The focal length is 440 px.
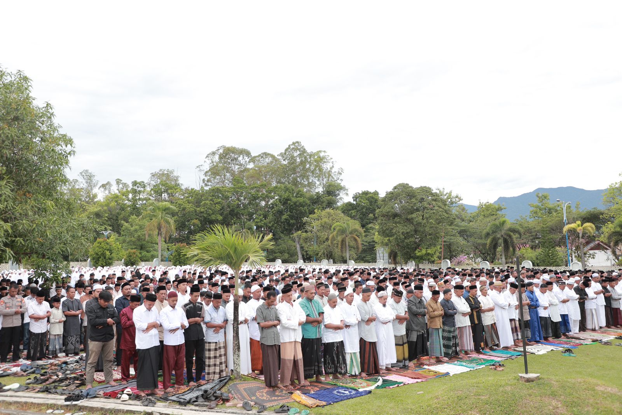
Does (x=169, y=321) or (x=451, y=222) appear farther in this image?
(x=451, y=222)

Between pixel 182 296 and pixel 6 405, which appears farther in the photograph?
pixel 182 296

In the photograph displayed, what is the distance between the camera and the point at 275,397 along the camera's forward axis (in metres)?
7.10

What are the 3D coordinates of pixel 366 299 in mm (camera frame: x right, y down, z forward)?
(1119, 1866, 8812)

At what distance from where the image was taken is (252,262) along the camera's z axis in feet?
28.6

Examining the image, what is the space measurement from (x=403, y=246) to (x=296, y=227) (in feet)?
66.0

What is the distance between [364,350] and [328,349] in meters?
0.83

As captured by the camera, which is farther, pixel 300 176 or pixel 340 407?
pixel 300 176

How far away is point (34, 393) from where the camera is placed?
7.34 meters

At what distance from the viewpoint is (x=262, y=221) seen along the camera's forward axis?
46625mm

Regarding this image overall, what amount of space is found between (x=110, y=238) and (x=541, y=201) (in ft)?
161

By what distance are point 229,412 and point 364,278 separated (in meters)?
9.62

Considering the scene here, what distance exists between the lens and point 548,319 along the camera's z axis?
12.2 metres

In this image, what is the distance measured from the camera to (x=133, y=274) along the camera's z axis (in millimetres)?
18203

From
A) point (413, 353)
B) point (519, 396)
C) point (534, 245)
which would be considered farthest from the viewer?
point (534, 245)

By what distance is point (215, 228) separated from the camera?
28.0ft

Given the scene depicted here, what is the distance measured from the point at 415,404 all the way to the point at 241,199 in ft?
142

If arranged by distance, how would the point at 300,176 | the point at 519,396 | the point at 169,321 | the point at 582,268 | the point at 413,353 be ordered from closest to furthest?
the point at 519,396 → the point at 169,321 → the point at 413,353 → the point at 582,268 → the point at 300,176

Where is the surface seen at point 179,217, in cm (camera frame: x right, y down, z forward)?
(-1407, 102, 4650)

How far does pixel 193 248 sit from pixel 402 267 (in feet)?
69.1

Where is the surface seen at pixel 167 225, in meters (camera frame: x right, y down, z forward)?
(-11.90, 1.50, 36.12)

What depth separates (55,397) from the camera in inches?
279

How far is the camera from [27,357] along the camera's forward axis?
9.98m
